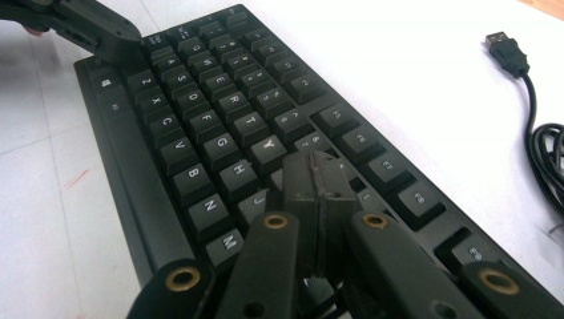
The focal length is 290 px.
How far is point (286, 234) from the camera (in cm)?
6.6
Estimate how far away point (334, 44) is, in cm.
22.1
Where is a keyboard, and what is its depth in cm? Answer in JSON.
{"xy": [224, 105], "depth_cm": 15.6}
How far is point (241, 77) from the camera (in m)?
0.169
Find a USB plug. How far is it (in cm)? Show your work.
Pixel: (506, 52)
Edge pixels: (499, 61), (517, 46)
Apparent size = sqrt((517 - 499)**2 + (61 - 46)**2) = 23 px
Real size ~ 1.6 cm
Distance = focal length * real size / apparent size = 290 * 1.6 / 23 = 20.2 cm
